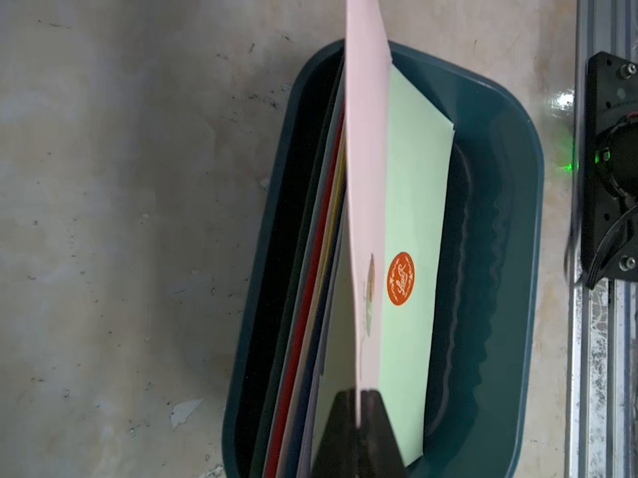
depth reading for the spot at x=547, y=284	27.0cm
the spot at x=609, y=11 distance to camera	29.4cm
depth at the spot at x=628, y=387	27.4cm
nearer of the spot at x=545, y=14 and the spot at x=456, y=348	The spot at x=456, y=348
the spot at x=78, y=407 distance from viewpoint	21.8cm
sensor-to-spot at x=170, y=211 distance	23.0cm
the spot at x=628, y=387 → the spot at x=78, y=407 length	41.8cm
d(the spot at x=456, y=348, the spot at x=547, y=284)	11.1cm
